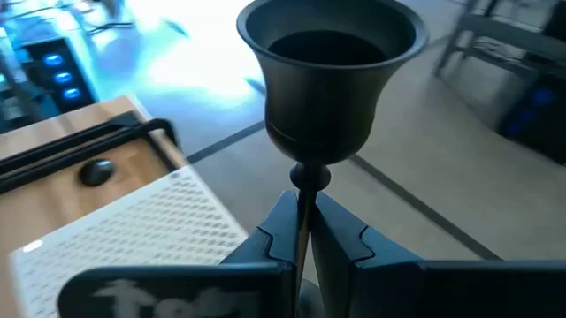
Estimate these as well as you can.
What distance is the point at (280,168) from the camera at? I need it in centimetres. Roughly 180.4 cm from the viewpoint.
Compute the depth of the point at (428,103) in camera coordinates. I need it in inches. The camera is 90.5 in from the point at (428,103).
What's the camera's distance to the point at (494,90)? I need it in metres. Around 2.463 m.
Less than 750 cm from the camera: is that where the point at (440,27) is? Yes.
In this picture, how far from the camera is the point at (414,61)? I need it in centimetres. That's 278.6 cm.
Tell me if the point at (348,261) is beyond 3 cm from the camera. Yes.
